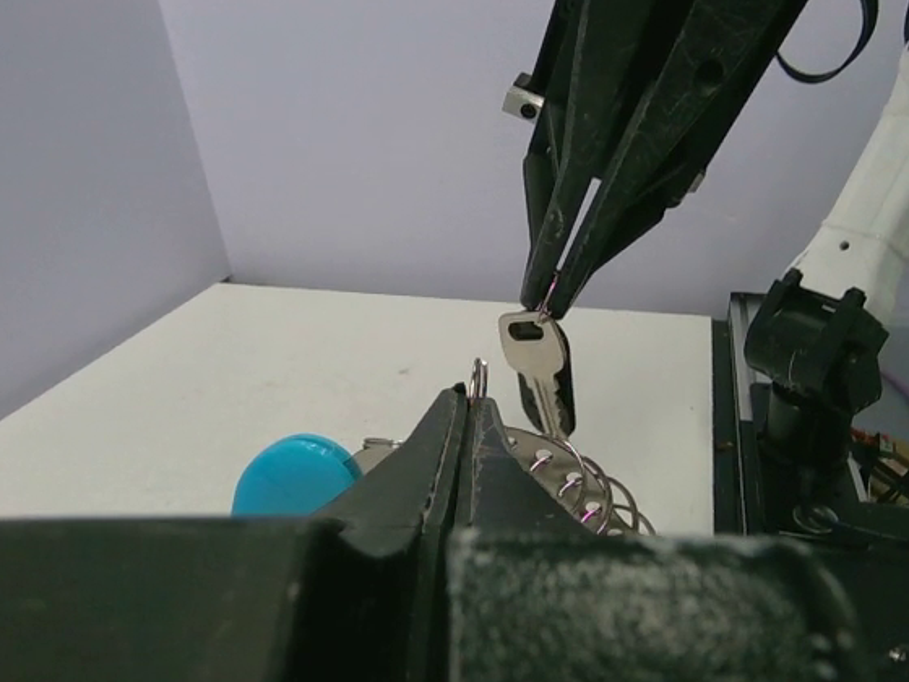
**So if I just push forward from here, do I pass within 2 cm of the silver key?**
no

